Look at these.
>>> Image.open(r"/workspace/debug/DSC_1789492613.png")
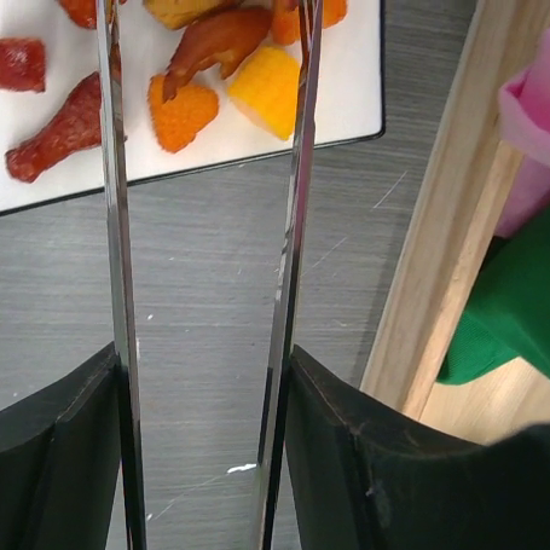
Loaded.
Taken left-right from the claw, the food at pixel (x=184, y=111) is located 0.01m to the left.
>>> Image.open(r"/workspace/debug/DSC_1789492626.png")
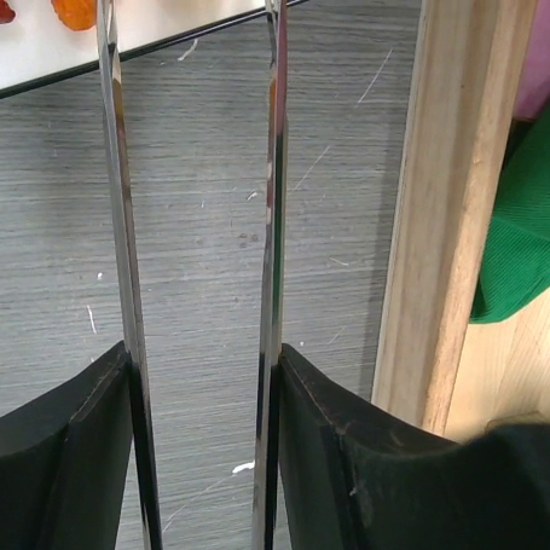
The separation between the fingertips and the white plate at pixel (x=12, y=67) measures 0.13m.
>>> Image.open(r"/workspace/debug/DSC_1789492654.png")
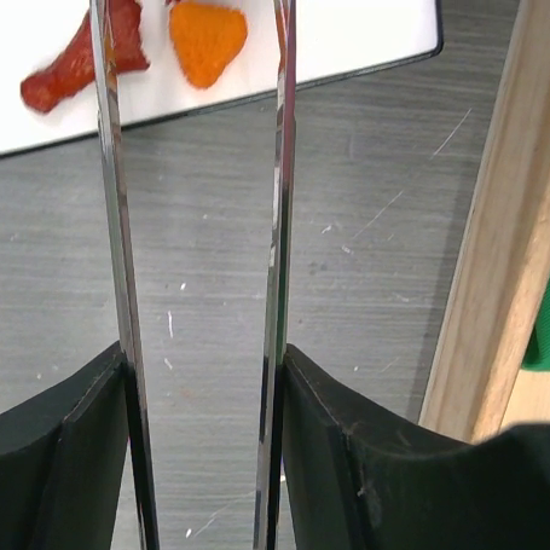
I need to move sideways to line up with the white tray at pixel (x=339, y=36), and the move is 0.06m to the right.
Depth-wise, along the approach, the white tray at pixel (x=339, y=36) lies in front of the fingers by 0.14m.
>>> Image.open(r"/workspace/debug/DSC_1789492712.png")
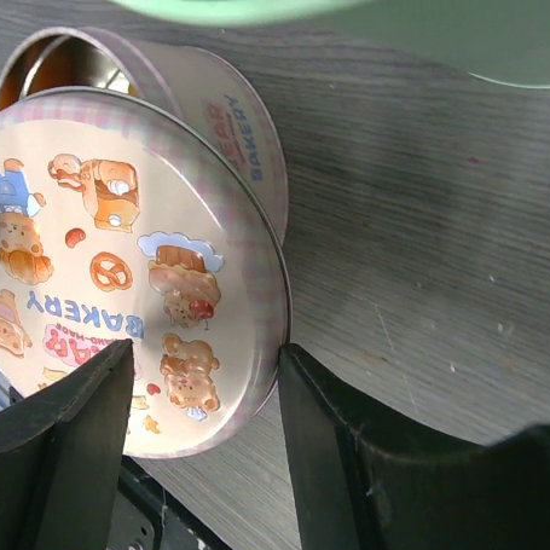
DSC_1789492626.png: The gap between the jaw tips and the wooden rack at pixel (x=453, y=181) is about 0.15m.
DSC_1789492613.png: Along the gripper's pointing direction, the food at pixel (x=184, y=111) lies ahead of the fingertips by 0.12m.
